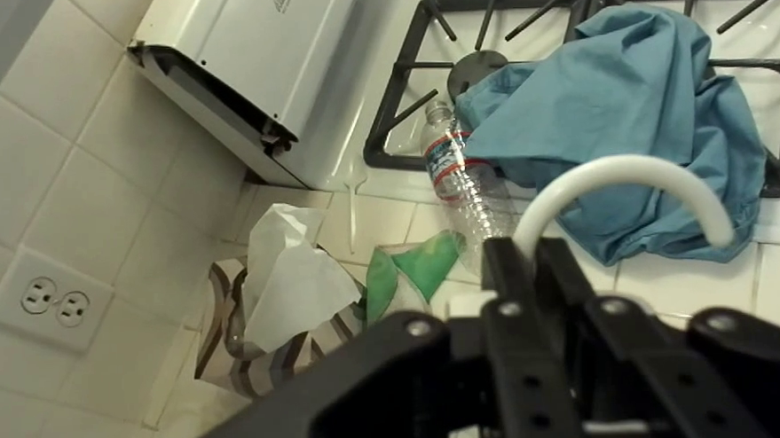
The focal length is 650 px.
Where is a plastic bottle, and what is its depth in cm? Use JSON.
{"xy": [468, 185], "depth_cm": 64.7}
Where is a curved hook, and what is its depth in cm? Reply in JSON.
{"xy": [615, 169], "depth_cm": 17.0}
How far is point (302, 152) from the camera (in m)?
0.749
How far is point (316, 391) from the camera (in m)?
0.102
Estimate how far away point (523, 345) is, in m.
0.113
